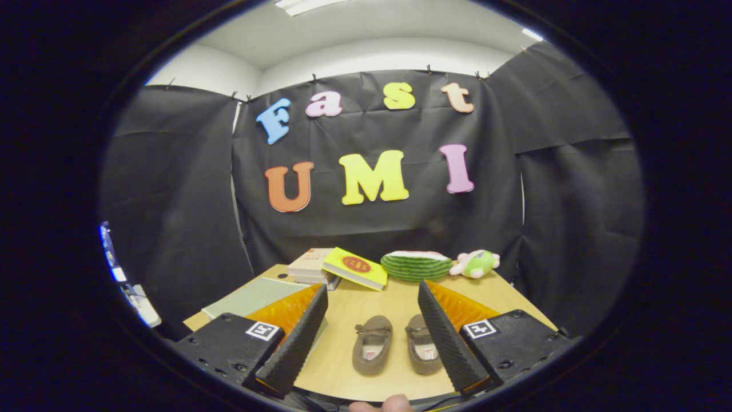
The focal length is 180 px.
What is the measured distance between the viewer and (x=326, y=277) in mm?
668

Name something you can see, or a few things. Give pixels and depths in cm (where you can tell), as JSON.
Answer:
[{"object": "yellow book", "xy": [354, 268], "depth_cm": 69.0}, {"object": "wooden table", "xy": [366, 306], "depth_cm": 54.7}, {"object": "pale green flat panel", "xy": [251, 296]}, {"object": "green striped cushion", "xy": [416, 265], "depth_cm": 66.0}]

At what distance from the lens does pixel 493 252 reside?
0.86 metres

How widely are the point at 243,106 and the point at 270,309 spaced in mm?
1561

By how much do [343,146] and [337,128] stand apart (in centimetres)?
13.6

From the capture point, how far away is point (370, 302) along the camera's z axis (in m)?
0.57

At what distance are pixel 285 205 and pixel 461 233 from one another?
100.3 cm

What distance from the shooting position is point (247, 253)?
1.03 metres

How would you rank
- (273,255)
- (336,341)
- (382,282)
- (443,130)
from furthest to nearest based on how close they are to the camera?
(273,255), (443,130), (382,282), (336,341)

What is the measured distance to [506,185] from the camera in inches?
31.53

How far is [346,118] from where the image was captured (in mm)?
916

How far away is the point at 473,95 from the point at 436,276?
1.18m

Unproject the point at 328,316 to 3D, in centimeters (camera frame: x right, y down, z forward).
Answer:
(-14.0, 40.9, 48.9)

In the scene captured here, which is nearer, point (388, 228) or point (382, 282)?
point (382, 282)

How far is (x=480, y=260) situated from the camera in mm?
569

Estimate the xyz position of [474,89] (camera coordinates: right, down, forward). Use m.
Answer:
(0.657, -0.864, 0.781)

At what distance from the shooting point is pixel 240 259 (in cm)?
95.5

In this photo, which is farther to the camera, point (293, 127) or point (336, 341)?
point (293, 127)
